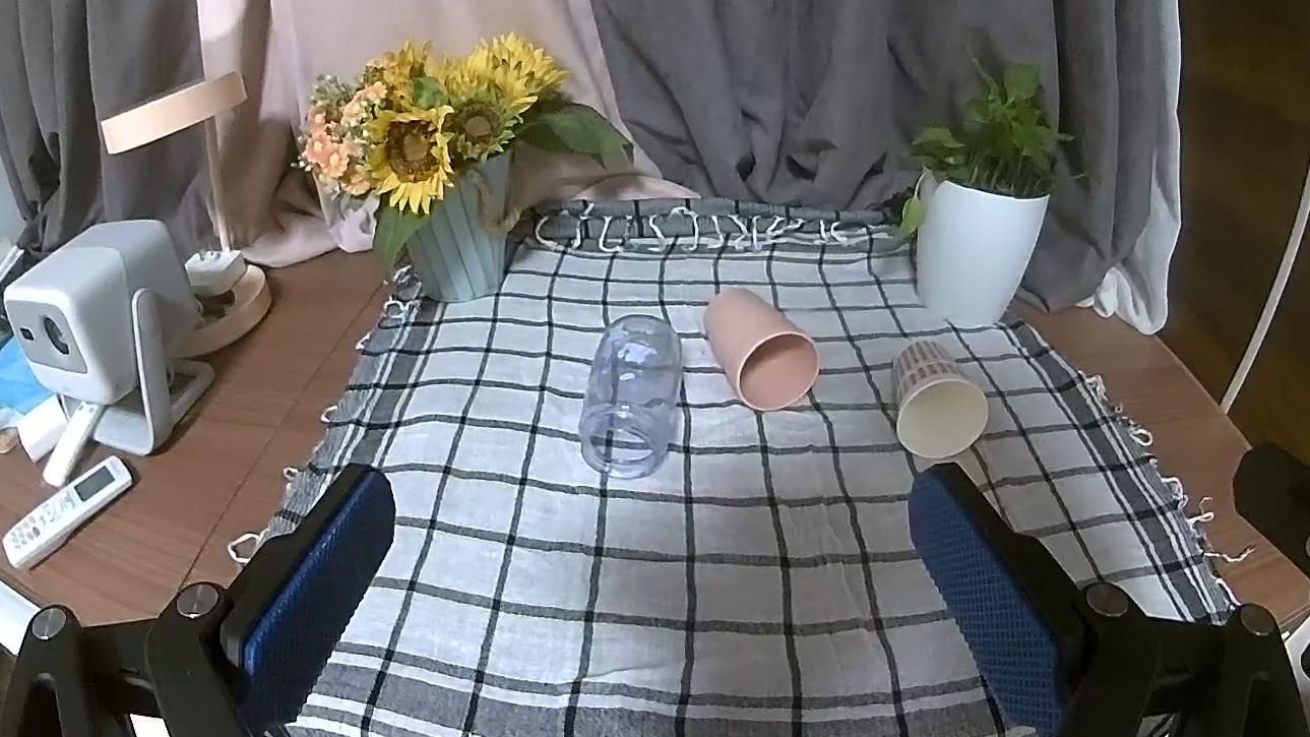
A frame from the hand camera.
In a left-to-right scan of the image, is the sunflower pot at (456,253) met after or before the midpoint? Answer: before
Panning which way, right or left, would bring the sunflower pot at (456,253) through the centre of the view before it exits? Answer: left
